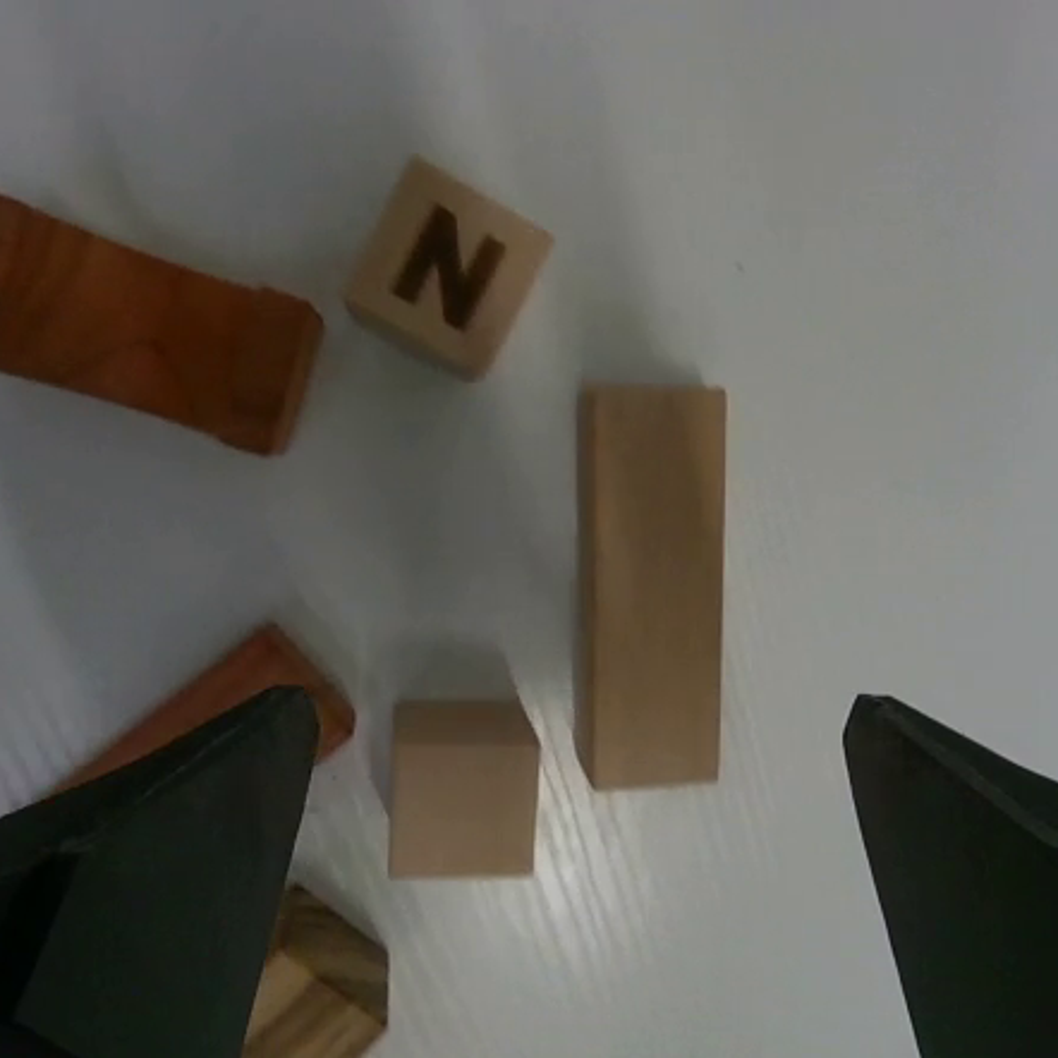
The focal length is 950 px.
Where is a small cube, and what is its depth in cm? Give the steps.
Pixel: (463, 755)
Opposite edges: (465, 702), (465, 877)
Apparent span = 877 - 702 = 175 px
Physical span ≈ 3.7 cm
Depth = focal length · physical span / apparent span = 950 · 3.7 / 175 = 20.1 cm
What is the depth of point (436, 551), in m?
0.210
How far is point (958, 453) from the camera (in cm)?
23.2
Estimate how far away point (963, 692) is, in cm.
24.2
